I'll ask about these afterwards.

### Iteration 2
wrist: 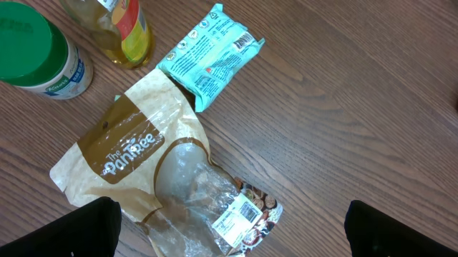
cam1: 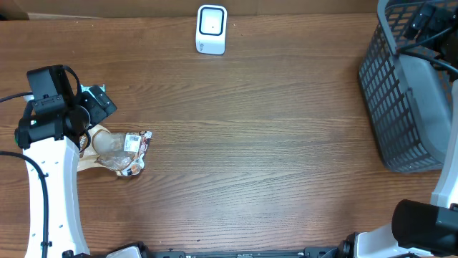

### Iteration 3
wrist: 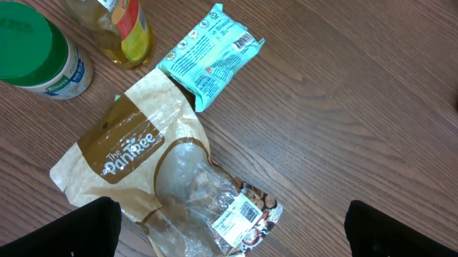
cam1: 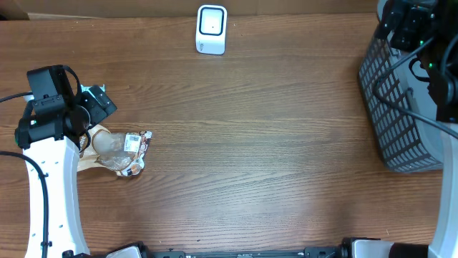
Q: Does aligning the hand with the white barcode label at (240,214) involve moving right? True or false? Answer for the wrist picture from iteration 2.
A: true
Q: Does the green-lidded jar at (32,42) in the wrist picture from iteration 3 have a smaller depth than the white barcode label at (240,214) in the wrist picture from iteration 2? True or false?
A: true
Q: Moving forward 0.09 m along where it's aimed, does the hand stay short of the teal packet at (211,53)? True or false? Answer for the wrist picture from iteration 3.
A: true
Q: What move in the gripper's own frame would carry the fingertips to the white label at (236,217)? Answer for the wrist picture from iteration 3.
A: 0.008 m right / 0.127 m down / 0.114 m forward
